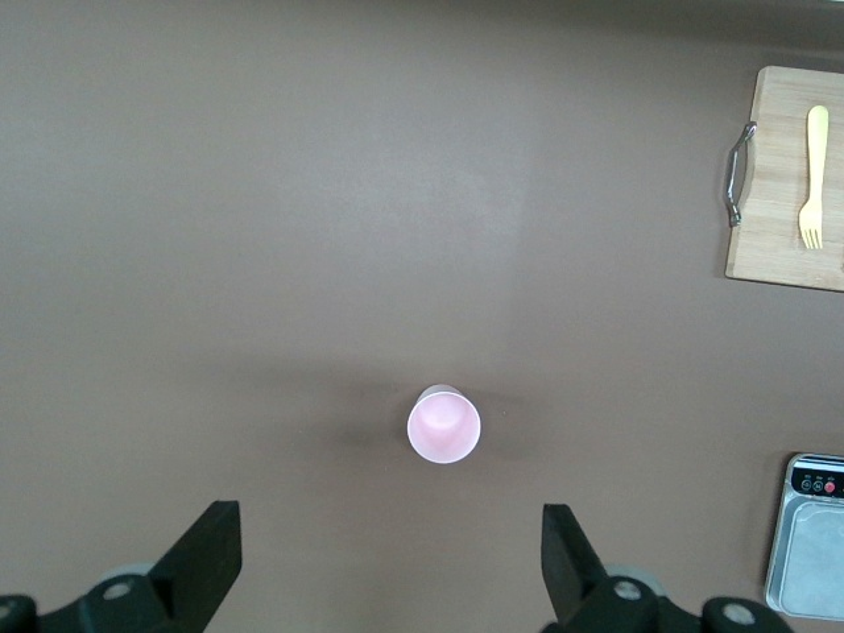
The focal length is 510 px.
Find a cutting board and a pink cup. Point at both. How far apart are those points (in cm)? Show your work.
Cutting board: pixel (769, 253), depth ≈ 59.4 cm
Pink cup: pixel (443, 422), depth ≈ 58.5 cm
Offset across the image ≈ 42.9 cm
Depth offset = 59.4 - 58.5 = 0.9 cm
Total distance = √(offset across the image² + depth offset²) = √(42.9² + 0.9²) = 42.9 cm
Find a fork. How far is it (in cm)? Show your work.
Location: (810, 218)
Edges: (809, 248), (816, 106)
Apparent span = √((816 - 809)² + (248 - 106)²) = 142 px
Physical span ≈ 16.1 cm
Depth = focal length × physical span / apparent span = 510 × 16.1 / 142 = 57.8 cm
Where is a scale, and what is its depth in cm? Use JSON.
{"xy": [805, 587], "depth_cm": 61.0}
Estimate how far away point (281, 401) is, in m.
0.606
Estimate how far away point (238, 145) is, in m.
0.574
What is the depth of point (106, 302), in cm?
58.9
